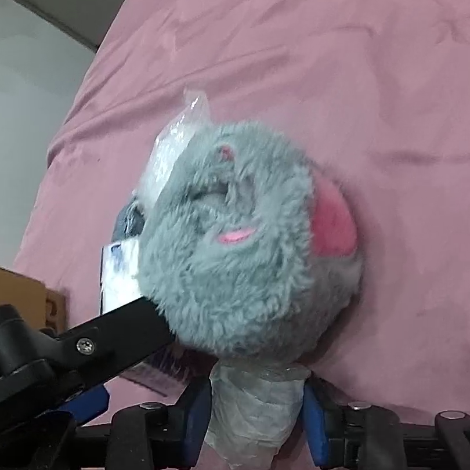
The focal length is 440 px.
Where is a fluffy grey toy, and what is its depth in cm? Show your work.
Position in the image: (250, 262)
Edge pixels: (184, 343), (310, 162)
Apparent size = sqrt((310 - 184)^2 + (343 - 162)^2) = 221 px
Physical size: about 6.7 cm
Depth = focal length * physical size / apparent size = 440 * 6.7 / 221 = 13.3 cm
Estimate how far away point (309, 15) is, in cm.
22.9
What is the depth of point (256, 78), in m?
0.239
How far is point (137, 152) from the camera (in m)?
0.308
